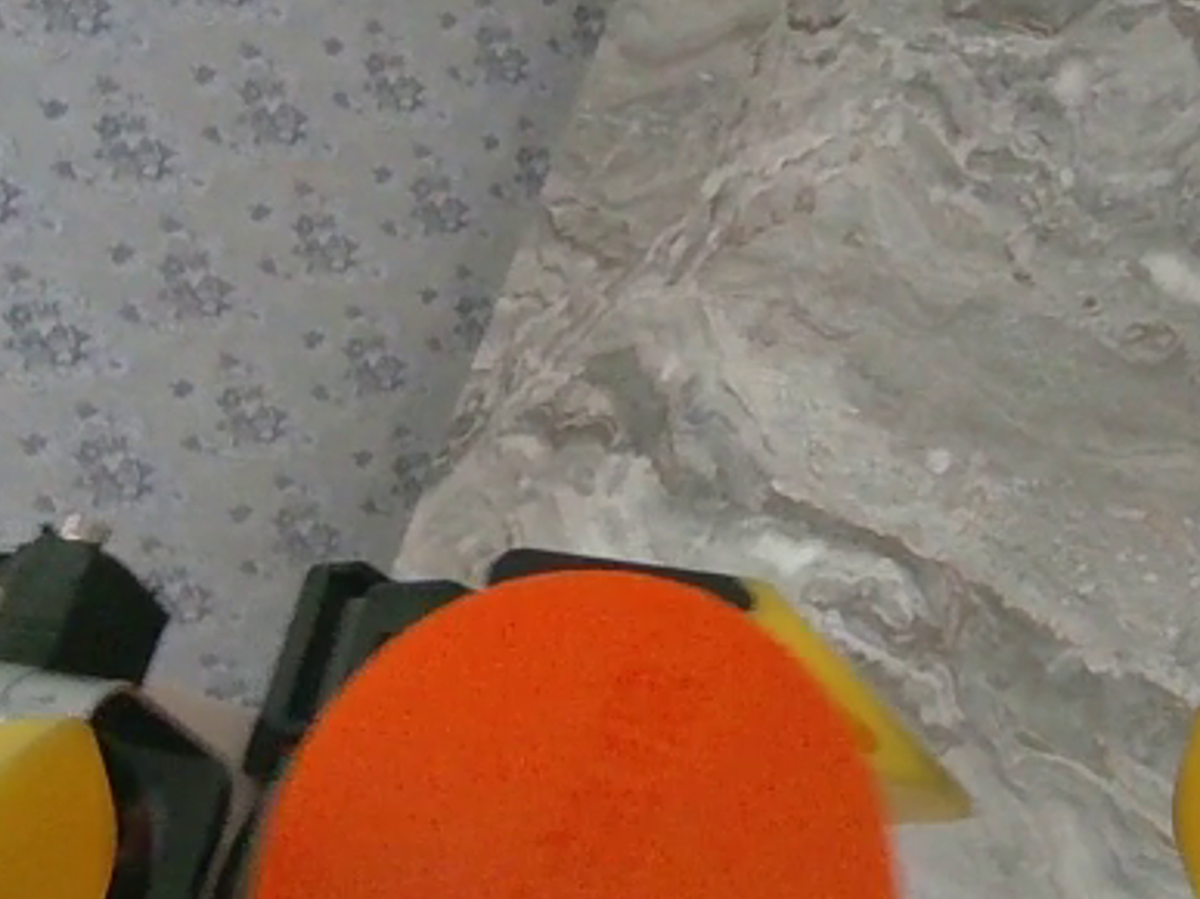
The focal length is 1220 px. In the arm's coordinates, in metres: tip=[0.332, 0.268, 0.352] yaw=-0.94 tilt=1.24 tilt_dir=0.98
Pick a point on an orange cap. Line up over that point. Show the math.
Orange cap: at (575, 826)
Where the gripper would land: (645, 770)
Gap right in the image ≈ -0.006 m
Gap up in the image ≈ -0.004 m
Image right, in the arm's axes = (cos(yaw), sin(yaw)) = (cos(-0.94), sin(-0.94)) = (0.590, -0.808)
Image up, in the arm's axes = (-sin(yaw), cos(yaw)) = (0.808, 0.590)
Move = gap right × image right + gap up × image up = -0.006 × (0.590, -0.808) + (-0.004) × (0.808, 0.590) = (-0.007, 0.002) m
Target = tip + move = (0.332, 0.268) + (-0.007, 0.002) = (0.325, 0.270) m
Distance to move = √((-0.007)² + 0.002²) = 0.007 m
Lined up to begin with (within 0.02 m)? 0.007 < 0.02, so yes
